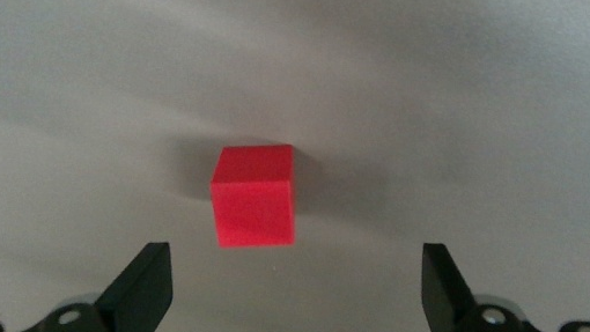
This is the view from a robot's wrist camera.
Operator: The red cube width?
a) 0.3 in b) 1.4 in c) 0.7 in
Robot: b) 1.4 in
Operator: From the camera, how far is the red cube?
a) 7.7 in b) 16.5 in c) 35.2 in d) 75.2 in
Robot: a) 7.7 in
